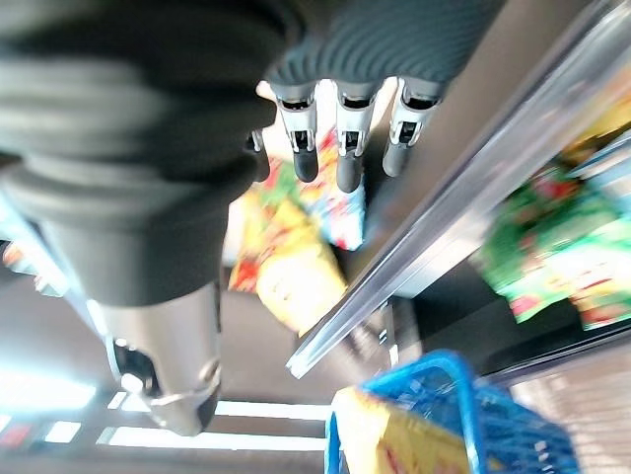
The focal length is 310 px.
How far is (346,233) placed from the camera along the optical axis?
49.5 centimetres

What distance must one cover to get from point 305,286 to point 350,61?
49.5cm

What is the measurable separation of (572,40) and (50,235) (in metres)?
0.235

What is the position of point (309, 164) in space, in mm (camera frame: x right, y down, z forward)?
(5, -52, 186)

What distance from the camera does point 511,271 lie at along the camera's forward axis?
1.658ft

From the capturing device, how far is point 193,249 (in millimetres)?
58

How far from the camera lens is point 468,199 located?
24.8cm

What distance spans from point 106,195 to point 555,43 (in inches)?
9.26

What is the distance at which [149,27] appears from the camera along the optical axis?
3.6 cm

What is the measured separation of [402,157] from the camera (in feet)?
0.579

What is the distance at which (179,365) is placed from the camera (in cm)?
7.4

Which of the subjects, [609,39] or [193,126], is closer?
[193,126]

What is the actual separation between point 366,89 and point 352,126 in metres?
0.037

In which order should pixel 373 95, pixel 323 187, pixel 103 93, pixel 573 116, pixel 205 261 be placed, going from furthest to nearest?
pixel 323 187
pixel 573 116
pixel 373 95
pixel 205 261
pixel 103 93

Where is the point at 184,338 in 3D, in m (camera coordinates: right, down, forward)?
(-0.026, 0.019, 0.069)

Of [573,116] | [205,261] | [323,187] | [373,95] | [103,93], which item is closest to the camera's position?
[103,93]

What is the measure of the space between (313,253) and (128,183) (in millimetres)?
505

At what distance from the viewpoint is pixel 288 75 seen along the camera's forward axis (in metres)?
0.081

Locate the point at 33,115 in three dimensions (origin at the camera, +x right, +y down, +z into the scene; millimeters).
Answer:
(-34, -17, 39)

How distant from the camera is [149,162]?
45 millimetres

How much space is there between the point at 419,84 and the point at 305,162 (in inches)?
3.88

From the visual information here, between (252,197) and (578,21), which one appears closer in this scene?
(578,21)
